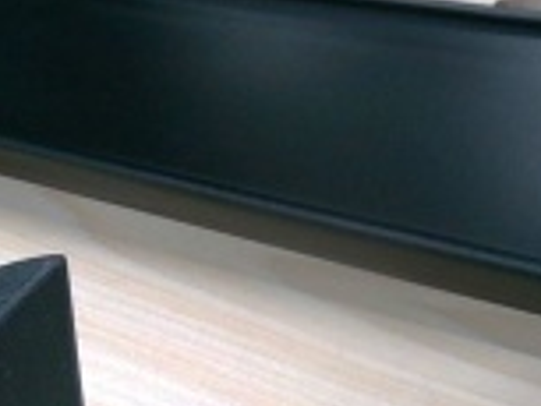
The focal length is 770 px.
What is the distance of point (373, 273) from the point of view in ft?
0.875

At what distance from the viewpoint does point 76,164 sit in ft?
1.064

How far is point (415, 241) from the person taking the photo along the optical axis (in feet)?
0.858

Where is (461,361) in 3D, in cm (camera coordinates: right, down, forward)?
(5.8, 4.8, 22.8)

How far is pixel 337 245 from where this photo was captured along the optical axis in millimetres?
280

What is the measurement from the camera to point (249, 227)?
0.295 m

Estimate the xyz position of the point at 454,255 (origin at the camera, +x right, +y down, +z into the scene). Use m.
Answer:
(0.062, 0.018, 0.254)

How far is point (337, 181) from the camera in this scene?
0.996 ft

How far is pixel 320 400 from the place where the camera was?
0.709ft

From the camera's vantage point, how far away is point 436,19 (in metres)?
0.468

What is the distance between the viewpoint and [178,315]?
0.825 feet
